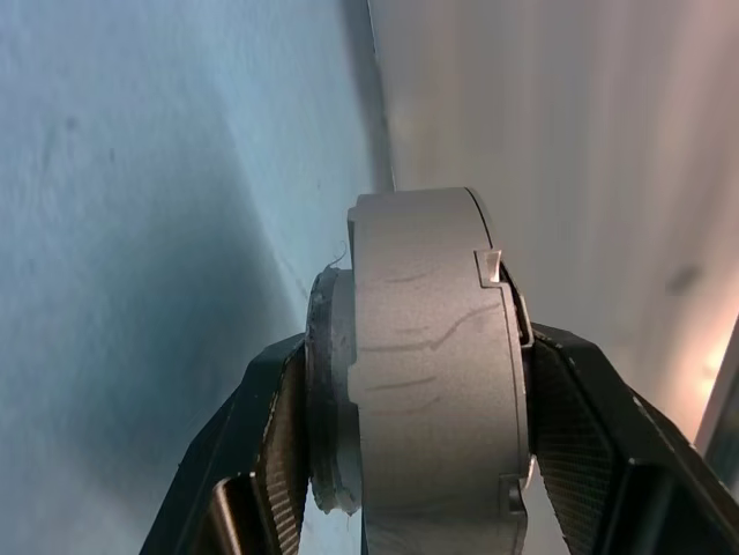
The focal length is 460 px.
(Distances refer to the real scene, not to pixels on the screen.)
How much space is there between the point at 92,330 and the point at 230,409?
0.04 meters

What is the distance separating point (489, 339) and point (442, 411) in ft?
0.05

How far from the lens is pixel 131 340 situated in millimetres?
95

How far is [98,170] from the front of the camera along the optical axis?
3.59 inches

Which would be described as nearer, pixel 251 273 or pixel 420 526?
pixel 420 526

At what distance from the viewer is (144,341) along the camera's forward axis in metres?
0.10

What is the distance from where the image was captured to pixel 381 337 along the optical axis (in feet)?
0.26

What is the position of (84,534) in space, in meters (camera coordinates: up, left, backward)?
(-0.046, 0.052, -0.082)

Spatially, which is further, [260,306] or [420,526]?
[260,306]

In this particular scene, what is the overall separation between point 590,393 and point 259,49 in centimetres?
17.0

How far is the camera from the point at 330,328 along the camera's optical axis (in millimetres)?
88

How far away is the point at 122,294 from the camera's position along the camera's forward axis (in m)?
0.10

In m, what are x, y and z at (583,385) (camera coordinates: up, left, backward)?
(-0.016, -0.033, -0.071)

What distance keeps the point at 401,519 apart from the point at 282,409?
0.091 ft

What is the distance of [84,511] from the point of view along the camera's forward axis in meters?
0.08

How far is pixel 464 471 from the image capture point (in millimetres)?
75

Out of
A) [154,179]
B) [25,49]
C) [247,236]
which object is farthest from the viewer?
[247,236]

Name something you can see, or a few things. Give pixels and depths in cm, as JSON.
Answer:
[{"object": "lid", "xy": [326, 394], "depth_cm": 8.5}]
